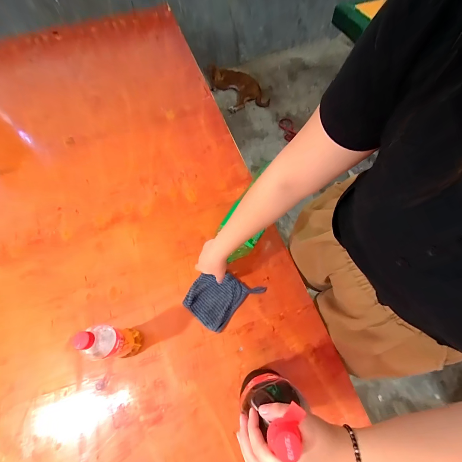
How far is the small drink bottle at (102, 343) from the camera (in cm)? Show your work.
Edges: (70, 343), (142, 339)
Actual span ≈ 15.7 cm
Span in the image = √((142 − 70)² + (343 − 339)²) = 72 px
Focal length ≈ 240 px
Depth = focal length × actual span ÷ span in the image = 240 × 15.7 ÷ 72 = 52.3 cm
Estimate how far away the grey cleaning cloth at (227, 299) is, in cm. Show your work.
Edges: (212, 331), (261, 286)
Actual span ≈ 17.5 cm
Span in the image = √((261 − 212)² + (331 − 286)²) = 67 px
Depth = focal length × actual span ÷ span in the image = 240 × 17.5 ÷ 67 = 62.7 cm
